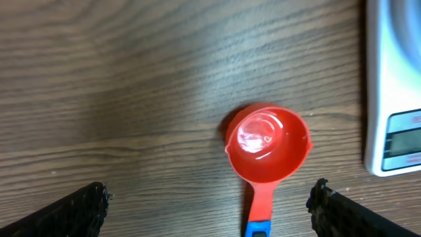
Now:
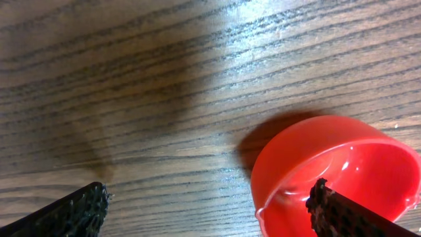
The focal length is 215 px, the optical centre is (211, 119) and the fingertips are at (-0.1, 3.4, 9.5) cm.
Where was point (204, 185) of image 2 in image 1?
[200, 149]
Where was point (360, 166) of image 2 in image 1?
[287, 132]
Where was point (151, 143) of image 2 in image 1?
[170, 122]
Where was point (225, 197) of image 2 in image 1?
[213, 159]
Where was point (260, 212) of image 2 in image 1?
[227, 148]
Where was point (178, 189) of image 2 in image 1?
[185, 152]
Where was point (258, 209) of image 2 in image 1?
[225, 146]
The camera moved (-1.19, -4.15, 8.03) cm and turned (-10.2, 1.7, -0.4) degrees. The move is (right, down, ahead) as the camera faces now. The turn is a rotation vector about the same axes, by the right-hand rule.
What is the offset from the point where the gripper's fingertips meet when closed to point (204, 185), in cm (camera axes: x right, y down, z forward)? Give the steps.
Same point in image 1: (200, 149)
Lens distortion: small
Without the rotation = (200, 149) rotated by (10.2, -1.7, 0.4) degrees = (194, 110)
Parallax in y = 110 - 185 = -75 px
Pixels from centre = 110 - 119 = -9 px
Depth = (focal length * move down - pixels from centre * move ahead) / parallax = (215 * (-4.15) - (-9) * 8.03) / (-75) = (-892.25 - (-72.27)) / (-75) = -819.98 / (-75) = 10.9 cm
Right of the camera = (x - centre x) * depth / focal length = (204 - 211) * 10.9 / 215 = -0.4 cm
Down from the camera = (y - centre y) * depth / focal length = (185 - 119) * 10.9 / 215 = 3.3 cm
From the fingertips = (right, down, depth) - fingertips = (-0.4, 3.3, 10.9) - (-0.1, 3.4, 9.5) = (-0.3, -0.1, 1.4) cm
Between the fingers? maybe
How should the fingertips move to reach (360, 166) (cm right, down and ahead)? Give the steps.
Same point in image 1: (287, 132)
Lens distortion: small
Without the rotation = (287, 132) rotated by (10.2, -1.7, 0.4) degrees = (280, 94)
Parallax in x = 280 - 360 = -80 px
Pixels from centre = 280 - 211 = 69 px
Depth = (focal length * move right - pixels from centre * move ahead) / parallax = (215 * (-1.19) - 69 * 8.03) / (-80) = (-255.85 - 554.07) / (-80) = -809.92 / (-80) = 10.1 cm
Right of the camera = (x - centre x) * depth / focal length = (360 - 211) * 10.1 / 215 = 7.0 cm
Down from the camera = (y - centre y) * depth / focal length = (166 - 119) * 10.1 / 215 = 2.2 cm
From the fingertips = (right, down, depth) - fingertips = (7.0, 2.2, 10.1) - (-0.1, 3.4, 9.5) = (7.1, -1.2, 0.6) cm
Between the fingers? no
